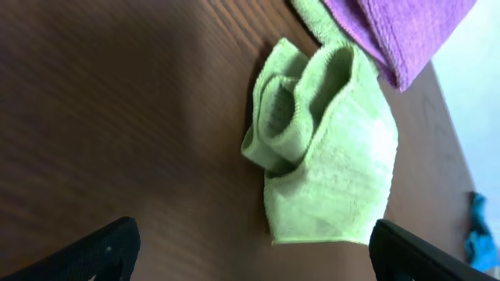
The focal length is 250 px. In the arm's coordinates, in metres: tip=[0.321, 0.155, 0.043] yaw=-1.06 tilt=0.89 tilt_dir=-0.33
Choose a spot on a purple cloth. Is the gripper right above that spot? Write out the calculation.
Purple cloth: pixel (400, 28)
Where the gripper would land: (179, 209)
Offset right in the image ≈ 0.143 m
Offset up in the image ≈ 0.128 m
Image right, in the arm's axes = (cos(yaw), sin(yaw)) = (cos(-1.06), sin(-1.06)) = (0.489, -0.872)
Image up, in the arm's axes = (-sin(yaw), cos(yaw)) = (0.872, 0.489)
Move = offset right × image right + offset up × image up = 0.143 × (0.489, -0.872) + 0.128 × (0.872, 0.489) = (0.182, -0.062) m
New position = tip + move = (0.321, 0.155) + (0.182, -0.062) = (0.503, 0.093) m
Distance to move = √(0.182² + (-0.062)²) = 0.192 m
Lined up (within 0.02 m)? 0.192 ≥ 0.02, so no
